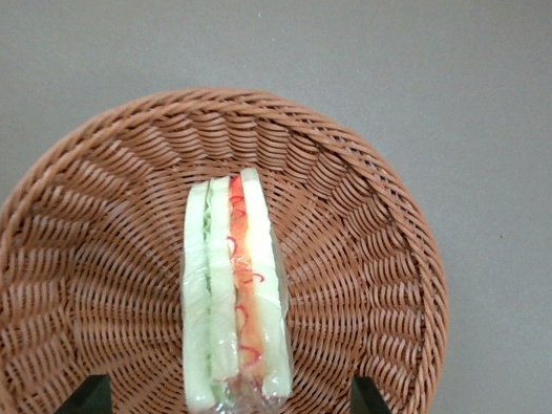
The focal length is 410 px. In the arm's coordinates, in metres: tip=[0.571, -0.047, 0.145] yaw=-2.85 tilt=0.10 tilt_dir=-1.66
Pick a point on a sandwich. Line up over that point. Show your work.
Sandwich: at (236, 295)
Spot straight below the gripper: (235, 370)
Gap right in the image ~ 0.000 m
Gap up in the image ~ 0.029 m
Image right, in the arm's axes = (cos(yaw), sin(yaw)) = (cos(-2.85), sin(-2.85)) = (-0.958, -0.287)
Image up, in the arm's axes = (-sin(yaw), cos(yaw)) = (0.287, -0.958)
Move = gap right * image right + gap up * image up = 0.000 * (-0.958, -0.287) + 0.029 * (0.287, -0.958) = (0.008, -0.028) m
Target = tip + move = (0.571, -0.047) + (0.008, -0.028) = (0.579, -0.075) m
Distance to move = sqrt(0.008**2 + (-0.028)**2) = 0.029 m
Lined up before moving (within 0.02 m)? 0.029 >= 0.02, so no
